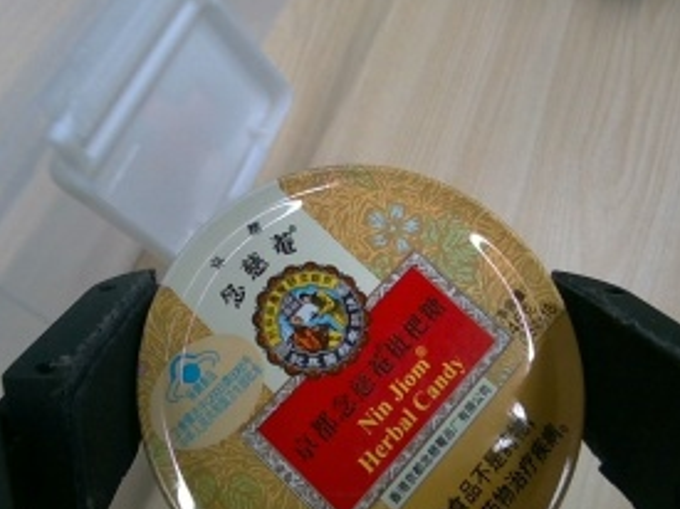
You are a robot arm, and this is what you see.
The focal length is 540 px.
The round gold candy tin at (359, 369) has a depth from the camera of 79 millimeters.
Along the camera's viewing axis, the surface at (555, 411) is 80 millimeters out.
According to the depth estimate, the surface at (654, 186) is 246 millimeters from the camera.
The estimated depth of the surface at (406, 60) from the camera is 258 millimeters.
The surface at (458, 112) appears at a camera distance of 249 millimeters.
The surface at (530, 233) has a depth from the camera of 229 millimeters.
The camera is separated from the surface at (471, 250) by 85 millimeters.
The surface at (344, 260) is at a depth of 82 millimeters.
